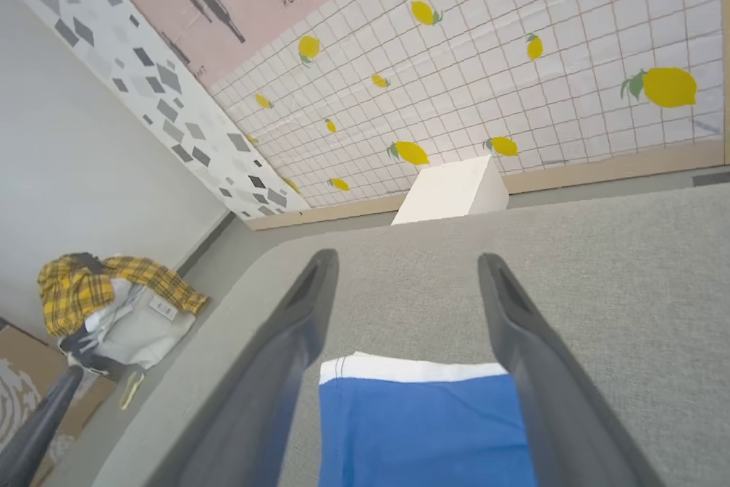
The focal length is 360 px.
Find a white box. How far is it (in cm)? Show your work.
Pixel: (457, 190)
Edges: (407, 195), (502, 182)
Apparent size = √((502 - 407)² + (195 - 182)²) = 96 px
Actual size ≈ 24.8 cm
Depth = focal length × actual size / apparent size = 360 × 24.8 / 96 = 93.0 cm
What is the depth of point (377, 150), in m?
1.049
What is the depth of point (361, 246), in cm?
50.1
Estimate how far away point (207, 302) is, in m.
1.520
